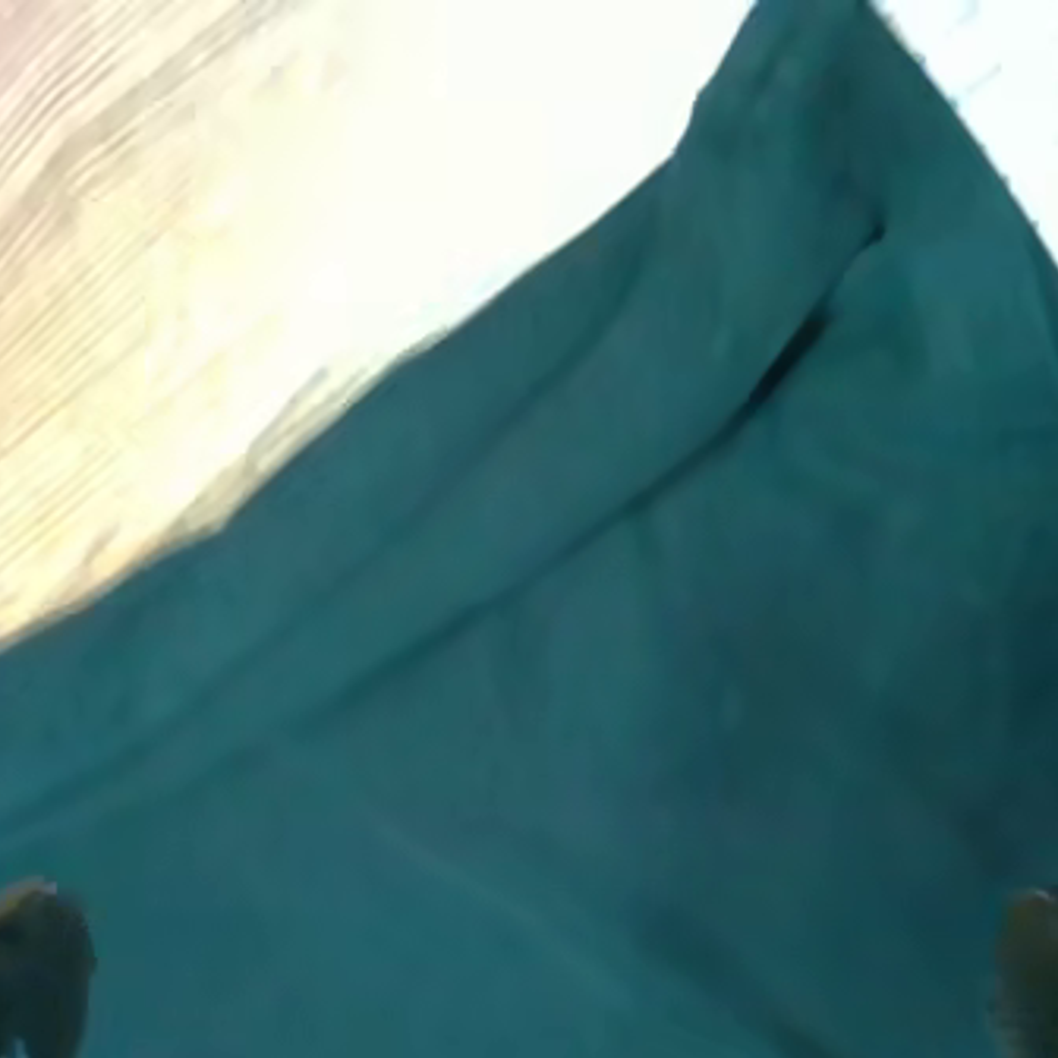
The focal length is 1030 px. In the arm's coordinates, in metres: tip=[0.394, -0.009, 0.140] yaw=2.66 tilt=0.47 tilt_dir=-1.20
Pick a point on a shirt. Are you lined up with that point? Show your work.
Shirt: pixel (738, 631)
Where the gripper would land: (773, 642)
Gap right in the image: about -0.009 m
Gap up in the image: about 0.001 m
Image right, in the arm's axes = (cos(yaw), sin(yaw)) = (cos(2.66), sin(2.66)) = (-0.886, 0.463)
Image up, in the arm's axes = (-sin(yaw), cos(yaw)) = (-0.463, -0.886)
Move = gap right * image right + gap up * image up = -0.009 * (-0.886, 0.463) + 0.001 * (-0.463, -0.886) = (0.008, -0.005) m
Target = tip + move = (0.394, -0.009) + (0.008, -0.005) = (0.402, -0.014) m
Distance to move = sqrt(0.008^2 + (-0.005)^2) = 0.009 m
Lined up (within 0.02 m)? 0.009 < 0.02, so yes
